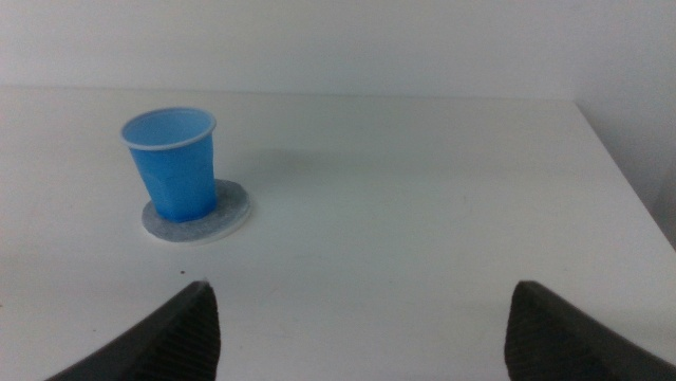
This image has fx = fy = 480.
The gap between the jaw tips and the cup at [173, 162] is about 10.5 inches.
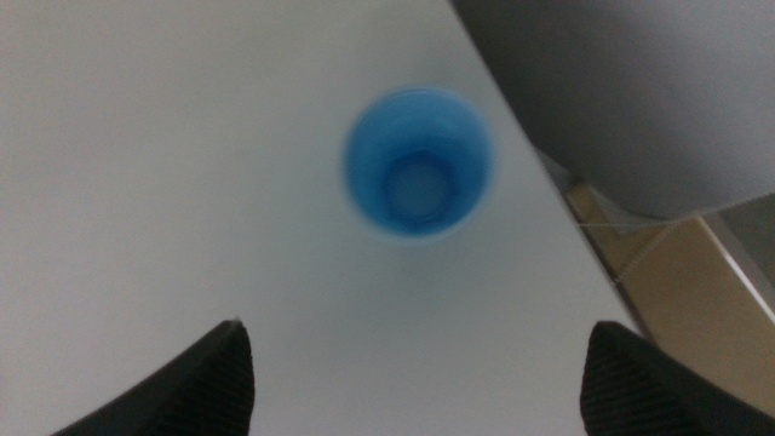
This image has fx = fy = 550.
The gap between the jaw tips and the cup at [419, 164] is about 8.2 inches.
